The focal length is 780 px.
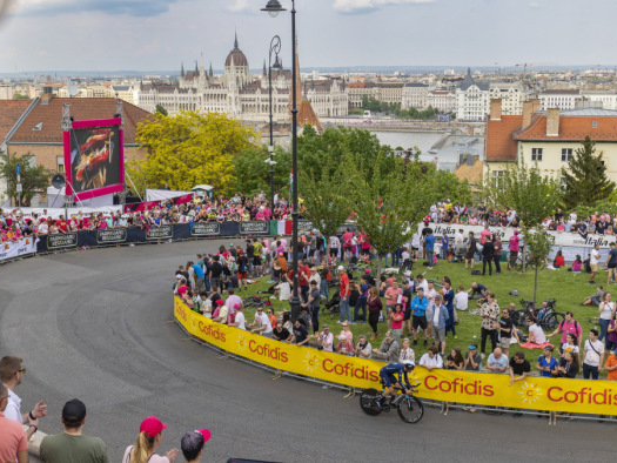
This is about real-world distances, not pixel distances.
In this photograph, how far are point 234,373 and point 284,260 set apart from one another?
335 inches

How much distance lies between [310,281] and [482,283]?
8.57 metres

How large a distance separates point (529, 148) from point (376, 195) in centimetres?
4172

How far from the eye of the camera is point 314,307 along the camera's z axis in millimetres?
21268

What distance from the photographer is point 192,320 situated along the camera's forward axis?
21353mm

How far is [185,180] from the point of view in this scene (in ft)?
169

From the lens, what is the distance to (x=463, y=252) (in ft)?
103

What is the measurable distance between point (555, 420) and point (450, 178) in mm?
49198

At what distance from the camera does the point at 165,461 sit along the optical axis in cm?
820

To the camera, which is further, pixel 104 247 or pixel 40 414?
pixel 104 247

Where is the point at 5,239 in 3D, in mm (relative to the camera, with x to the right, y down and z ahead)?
(-12062, 304, 30492)

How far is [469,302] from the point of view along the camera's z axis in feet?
80.8

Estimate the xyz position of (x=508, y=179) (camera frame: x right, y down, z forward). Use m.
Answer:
(7.60, -1.99, 30.11)

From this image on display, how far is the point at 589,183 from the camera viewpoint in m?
57.5

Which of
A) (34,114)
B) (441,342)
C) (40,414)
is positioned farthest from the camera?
(34,114)

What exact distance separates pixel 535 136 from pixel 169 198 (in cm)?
3415

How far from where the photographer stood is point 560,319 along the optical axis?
72.3 feet

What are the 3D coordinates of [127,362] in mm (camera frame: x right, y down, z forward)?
(-4462, 3232, 19038)

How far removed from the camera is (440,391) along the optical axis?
16.4 m

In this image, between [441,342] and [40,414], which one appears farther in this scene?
[441,342]

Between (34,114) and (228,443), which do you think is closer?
(228,443)

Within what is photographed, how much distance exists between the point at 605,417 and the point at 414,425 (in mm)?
3845

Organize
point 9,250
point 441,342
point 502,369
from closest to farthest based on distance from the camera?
point 502,369, point 441,342, point 9,250
